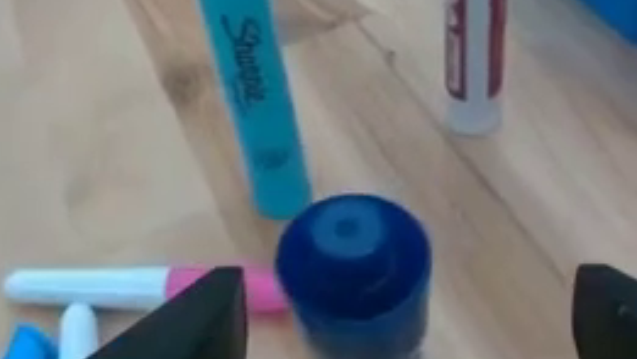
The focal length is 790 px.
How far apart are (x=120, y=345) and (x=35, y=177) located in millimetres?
202

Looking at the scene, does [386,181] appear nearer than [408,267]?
No

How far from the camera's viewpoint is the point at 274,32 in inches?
7.69

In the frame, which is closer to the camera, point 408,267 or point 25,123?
point 408,267

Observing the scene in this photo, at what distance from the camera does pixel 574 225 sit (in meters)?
0.23

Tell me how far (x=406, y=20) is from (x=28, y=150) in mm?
144

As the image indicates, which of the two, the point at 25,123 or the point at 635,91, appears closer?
the point at 635,91

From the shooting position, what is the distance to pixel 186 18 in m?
0.31

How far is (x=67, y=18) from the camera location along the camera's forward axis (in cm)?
32.2

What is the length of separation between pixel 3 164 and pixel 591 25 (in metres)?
0.21

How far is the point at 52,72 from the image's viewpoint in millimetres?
302

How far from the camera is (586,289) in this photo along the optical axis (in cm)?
10.2

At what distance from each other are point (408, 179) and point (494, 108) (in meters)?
0.04

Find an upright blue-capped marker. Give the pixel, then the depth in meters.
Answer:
[357, 352], 0.093 meters

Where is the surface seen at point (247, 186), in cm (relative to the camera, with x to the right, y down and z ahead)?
(-2.2, 0.2, 25.3)

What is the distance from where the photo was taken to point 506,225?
231mm

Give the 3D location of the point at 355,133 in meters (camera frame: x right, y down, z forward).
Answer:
(0.012, -0.016, 0.262)

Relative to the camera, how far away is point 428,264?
0.09 metres
